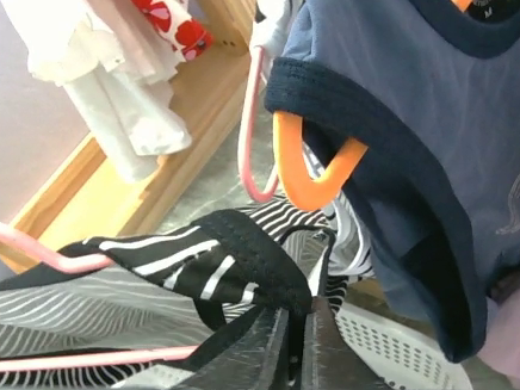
estimated depth of the navy garment at (475, 113) (inches) ... 10
approach-axis distance from the gripper tips to the laundry basket at (400, 354) (inches) ... 5
side shift to align with the navy garment at (475, 113) (inches) ... right by 3
lateral gap from the jaws to the laundry basket at (400, 354) (inches) ... right by 3
